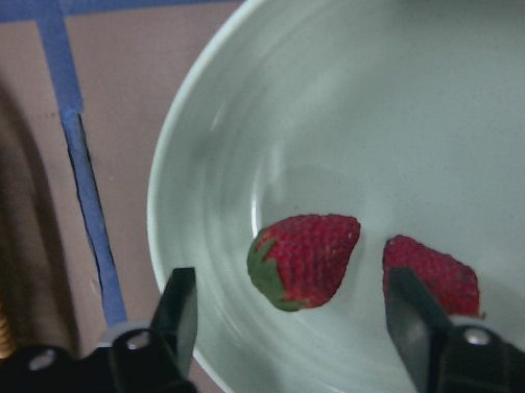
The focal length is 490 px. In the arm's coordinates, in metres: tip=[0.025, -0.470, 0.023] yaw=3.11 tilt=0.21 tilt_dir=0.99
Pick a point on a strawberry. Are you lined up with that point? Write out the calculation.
Strawberry: pixel (299, 255)
Where the gripper would land: (292, 291)
Gap right in the image ≈ 0.002 m
Gap up in the image ≈ 0.012 m
Image right, in the arm's axes = (cos(yaw), sin(yaw)) = (cos(3.11), sin(3.11)) = (-1.000, 0.032)
Image up, in the arm's axes = (-sin(yaw), cos(yaw)) = (-0.032, -1.000)
Move = gap right × image right + gap up × image up = 0.002 × (-1.000, 0.032) + 0.012 × (-0.032, -1.000) = (-0.002, -0.012) m
Goal = tip + move = (0.025, -0.470) + (-0.002, -0.012) = (0.023, -0.482) m
Length of the move = √((-0.002)² + (-0.012)²) = 0.012 m
Lined up (within 0.02 m)? 0.012 < 0.02, so yes
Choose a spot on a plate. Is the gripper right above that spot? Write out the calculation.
Plate: pixel (394, 86)
Where the gripper would land: (292, 291)
Gap right in the image ≈ 0.030 m
Gap up in the image ≈ 0.064 m
Image right, in the arm's axes = (cos(yaw), sin(yaw)) = (cos(3.11), sin(3.11)) = (-1.000, 0.032)
Image up, in the arm's axes = (-sin(yaw), cos(yaw)) = (-0.032, -1.000)
Move = gap right × image right + gap up × image up = 0.030 × (-1.000, 0.032) + 0.064 × (-0.032, -1.000) = (-0.032, -0.063) m
Goal = tip + move = (0.025, -0.470) + (-0.032, -0.063) = (-0.007, -0.533) m
Length of the move = √((-0.032)² + (-0.063)²) = 0.071 m
Lined up (within 0.02 m)? 0.071 ≥ 0.02, so no
